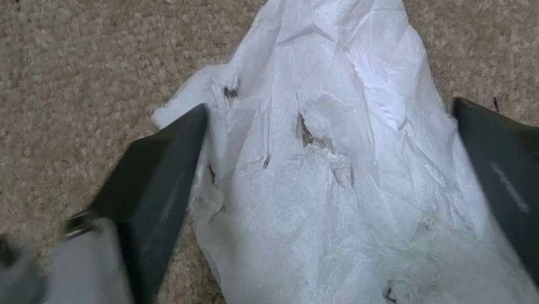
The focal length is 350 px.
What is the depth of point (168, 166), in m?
0.099
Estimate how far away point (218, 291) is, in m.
0.125
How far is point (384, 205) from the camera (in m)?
0.116
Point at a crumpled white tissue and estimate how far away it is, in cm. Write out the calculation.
Pixel: (336, 158)
Edge pixels: (205, 256), (456, 124)
Size in pixels = √((456 − 205)² + (256 − 124)²) = 284 px
True size ≈ 9.4 cm
Depth = focal length × true size ÷ size in pixels = 350 × 9.4 ÷ 284 = 11.6 cm
